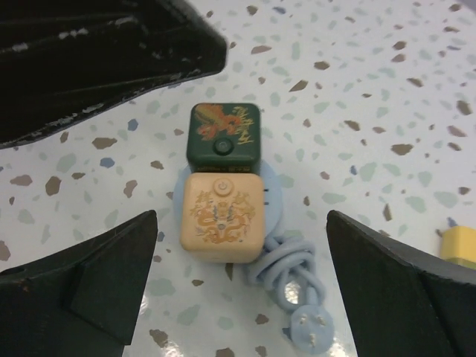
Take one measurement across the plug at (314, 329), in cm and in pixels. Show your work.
Real span ≈ 3.4 cm
Endpoints: (290, 329), (333, 329)
Span in pixels = 333 − 290 = 43 px
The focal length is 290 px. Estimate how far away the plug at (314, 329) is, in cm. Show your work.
Depth = focal length × real span ÷ span in pixels = 290 × 3.4 ÷ 43 = 22.9 cm
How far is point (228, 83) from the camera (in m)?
0.350
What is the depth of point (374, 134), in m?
0.326
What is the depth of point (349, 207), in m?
0.292
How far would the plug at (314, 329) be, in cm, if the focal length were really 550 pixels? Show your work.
Depth = focal length × real span ÷ span in pixels = 550 × 3.4 ÷ 43 = 43.5 cm
